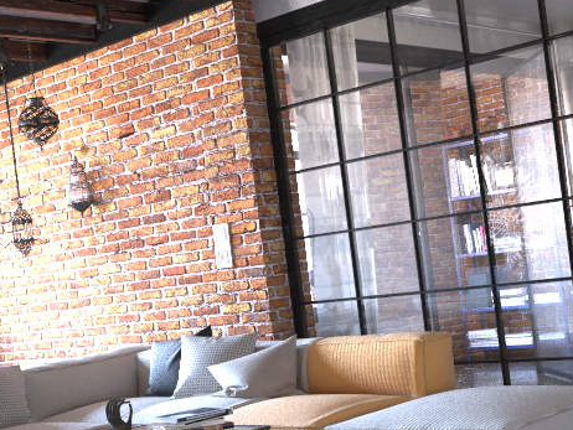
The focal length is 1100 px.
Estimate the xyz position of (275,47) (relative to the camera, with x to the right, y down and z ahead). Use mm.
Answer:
(-63, -955, 6358)

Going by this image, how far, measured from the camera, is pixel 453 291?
564 centimetres

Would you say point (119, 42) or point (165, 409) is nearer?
point (165, 409)

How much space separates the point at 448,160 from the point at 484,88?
403mm

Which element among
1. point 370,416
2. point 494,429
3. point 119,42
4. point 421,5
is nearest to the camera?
point 494,429

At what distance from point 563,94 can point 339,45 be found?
1.37m

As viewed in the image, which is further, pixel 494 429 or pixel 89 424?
pixel 89 424

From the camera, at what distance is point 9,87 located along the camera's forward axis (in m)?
7.75

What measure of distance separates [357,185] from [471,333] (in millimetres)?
1037

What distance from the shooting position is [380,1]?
19.2 ft

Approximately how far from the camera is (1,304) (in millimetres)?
7955

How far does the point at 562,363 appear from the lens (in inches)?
207

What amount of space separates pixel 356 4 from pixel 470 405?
8.13 ft

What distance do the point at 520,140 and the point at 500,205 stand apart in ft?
1.07

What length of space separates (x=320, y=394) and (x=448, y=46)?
186 cm

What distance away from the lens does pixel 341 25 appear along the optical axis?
6.04 meters

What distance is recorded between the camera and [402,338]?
206 inches

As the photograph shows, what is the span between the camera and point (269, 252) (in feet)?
20.6

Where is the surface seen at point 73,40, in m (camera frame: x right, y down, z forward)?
(-1.33, -1.09, 6.90)

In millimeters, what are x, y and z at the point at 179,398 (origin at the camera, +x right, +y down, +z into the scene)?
(-568, 972, 5766)

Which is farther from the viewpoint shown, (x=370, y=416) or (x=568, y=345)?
(x=568, y=345)

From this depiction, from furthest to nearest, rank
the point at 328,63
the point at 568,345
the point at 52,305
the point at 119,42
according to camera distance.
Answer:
1. the point at 52,305
2. the point at 119,42
3. the point at 328,63
4. the point at 568,345

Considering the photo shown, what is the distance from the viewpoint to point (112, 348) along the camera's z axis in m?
7.14
